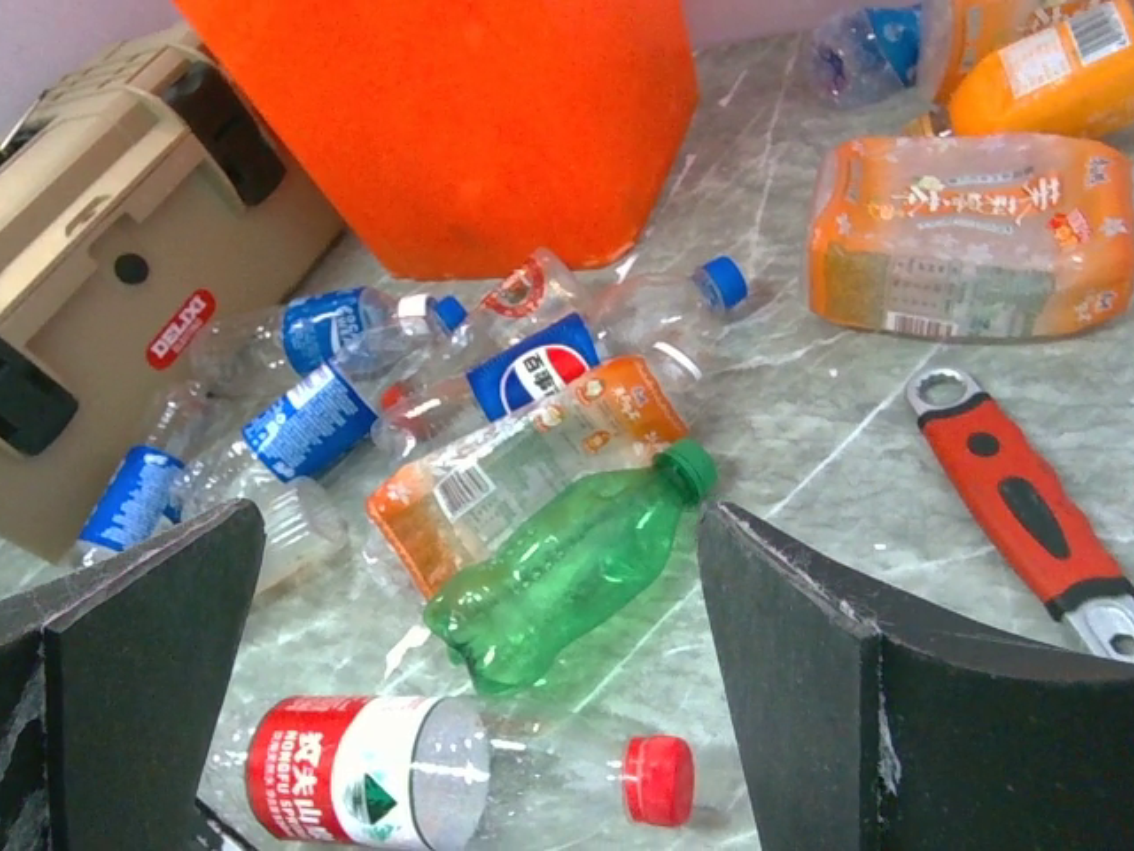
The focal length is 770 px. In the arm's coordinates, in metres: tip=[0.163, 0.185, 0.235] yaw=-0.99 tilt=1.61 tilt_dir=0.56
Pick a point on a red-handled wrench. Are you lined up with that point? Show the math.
Red-handled wrench: at (1039, 530)
Where the gripper would land if it went straight down: (742, 825)
Offset right in the image ~ 0.141 m
Offset up in the image ~ 0.089 m
Image right, in the arm's axes = (cos(yaw), sin(yaw)) = (cos(-0.99), sin(-0.99)) = (0.549, -0.836)
Image up, in the arm's axes = (-sin(yaw), cos(yaw)) = (0.836, 0.549)
Move = offset right * image right + offset up * image up = 0.141 * (0.549, -0.836) + 0.089 * (0.836, 0.549) = (0.152, -0.069) m
New position = tip + move = (0.163, 0.185) + (0.152, -0.069) = (0.315, 0.116) m
Length of the move = sqrt(0.152**2 + (-0.069)**2) = 0.167 m
Lined up (within 0.02 m)? 0.167 >= 0.02, so no
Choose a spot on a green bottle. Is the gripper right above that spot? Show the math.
Green bottle: at (585, 554)
Where the gripper would land if it went straight down: (742, 825)
Offset right in the image ~ -0.038 m
Offset up in the image ~ 0.105 m
Image right, in the arm's axes = (cos(yaw), sin(yaw)) = (cos(-0.99), sin(-0.99)) = (0.549, -0.836)
Image up, in the arm's axes = (-sin(yaw), cos(yaw)) = (0.836, 0.549)
Move = offset right * image right + offset up * image up = -0.038 * (0.549, -0.836) + 0.105 * (0.836, 0.549) = (0.067, 0.089) m
New position = tip + move = (0.163, 0.185) + (0.067, 0.089) = (0.230, 0.274) m
Length of the move = sqrt(0.067**2 + 0.089**2) = 0.111 m
Lined up (within 0.02 m)? 0.111 >= 0.02, so no
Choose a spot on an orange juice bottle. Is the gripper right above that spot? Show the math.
Orange juice bottle: at (1071, 80)
Where the gripper would land if it went straight down: (742, 825)
Offset right in the image ~ 0.245 m
Offset up in the image ~ 0.307 m
Image right, in the arm's axes = (cos(yaw), sin(yaw)) = (cos(-0.99), sin(-0.99)) = (0.549, -0.836)
Image up, in the arm's axes = (-sin(yaw), cos(yaw)) = (0.836, 0.549)
Move = offset right * image right + offset up * image up = 0.245 * (0.549, -0.836) + 0.307 * (0.836, 0.549) = (0.391, -0.036) m
New position = tip + move = (0.163, 0.185) + (0.391, -0.036) = (0.554, 0.149) m
Length of the move = sqrt(0.391**2 + (-0.036)**2) = 0.393 m
Lined up (within 0.02 m)? 0.393 >= 0.02, so no
